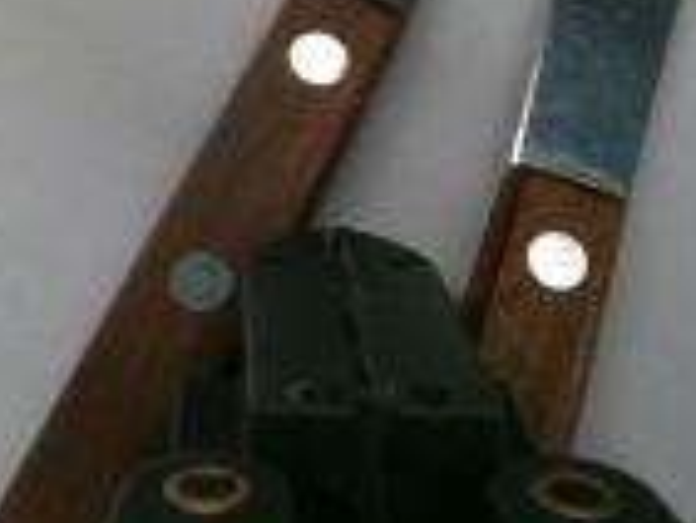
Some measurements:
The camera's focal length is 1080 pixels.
Pick the nearer of the knife at column 619, row 17 and point column 293, row 426.
a. point column 293, row 426
b. the knife at column 619, row 17
-> a
depth from camera for point column 180, row 56
a. 7.6 cm
b. 11.8 cm
-> b
please estimate depth for point column 145, row 204
a. 11.3 cm
b. 24.1 cm
c. 5.3 cm
d. 2.5 cm
-> a
